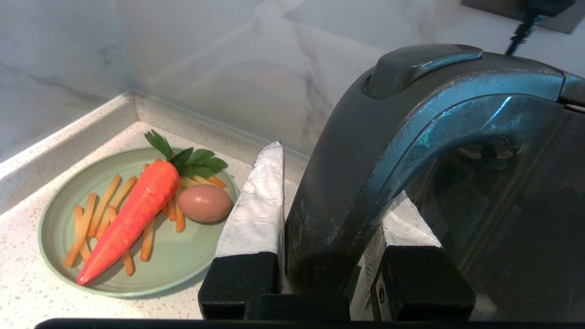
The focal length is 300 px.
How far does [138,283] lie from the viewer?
0.297 meters

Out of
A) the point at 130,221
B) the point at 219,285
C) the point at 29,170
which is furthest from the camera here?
the point at 29,170

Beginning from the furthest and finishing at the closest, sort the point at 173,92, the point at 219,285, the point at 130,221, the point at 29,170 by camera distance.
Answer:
the point at 173,92, the point at 29,170, the point at 130,221, the point at 219,285

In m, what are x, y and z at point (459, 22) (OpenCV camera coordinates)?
(0.142, -0.128, 0.252)

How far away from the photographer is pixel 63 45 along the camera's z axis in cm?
33.4

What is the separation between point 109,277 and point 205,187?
0.434 feet

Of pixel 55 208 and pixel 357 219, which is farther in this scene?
pixel 55 208

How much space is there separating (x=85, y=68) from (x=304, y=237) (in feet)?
1.358

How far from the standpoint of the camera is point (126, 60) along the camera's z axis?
42.5 centimetres

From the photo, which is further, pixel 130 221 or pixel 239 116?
pixel 239 116

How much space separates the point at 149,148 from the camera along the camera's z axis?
40.2 cm

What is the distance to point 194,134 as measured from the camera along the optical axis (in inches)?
17.63

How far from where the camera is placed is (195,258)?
326mm

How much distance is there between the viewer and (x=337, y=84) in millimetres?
330

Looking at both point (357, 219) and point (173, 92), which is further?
point (173, 92)

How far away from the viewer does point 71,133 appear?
1.247 feet

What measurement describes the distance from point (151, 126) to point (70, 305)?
28.3cm

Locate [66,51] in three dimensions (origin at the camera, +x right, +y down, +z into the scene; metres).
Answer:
(-0.268, -0.141, 0.342)

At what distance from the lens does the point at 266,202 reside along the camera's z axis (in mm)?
100

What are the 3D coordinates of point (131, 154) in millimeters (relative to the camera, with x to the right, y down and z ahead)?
(-220, -22, 396)

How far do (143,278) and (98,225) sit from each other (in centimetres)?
8.8

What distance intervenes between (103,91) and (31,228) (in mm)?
201
